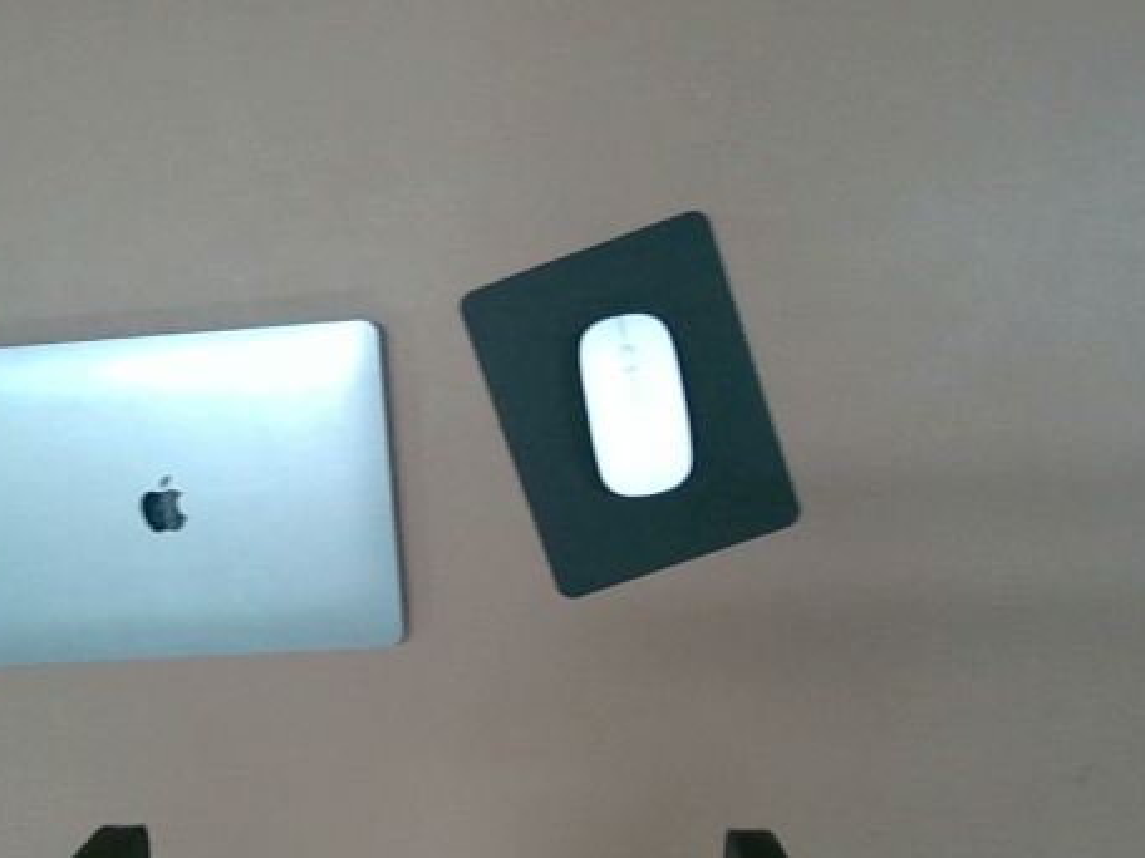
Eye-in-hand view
Operator: To grasp the white mouse at [631, 382], what opening width is needed, in centimeters?
Robot: The white mouse at [631, 382] is roughly 6.1 cm across.
Operator: How distant is the laptop at [164, 495] from the white mouse at [631, 382], in centimeters?
Robot: The distance from the white mouse at [631, 382] to the laptop at [164, 495] is 30.9 cm.
Operator: The white mouse at [631, 382]: how long, in centimeters?
Robot: The real-world length of the white mouse at [631, 382] comes to approximately 11.2 cm.
Operator: What's the depth of the laptop at [164, 495] in this frame, in centimeters?
Robot: The camera sees the laptop at [164, 495] at a depth of 63.3 cm.
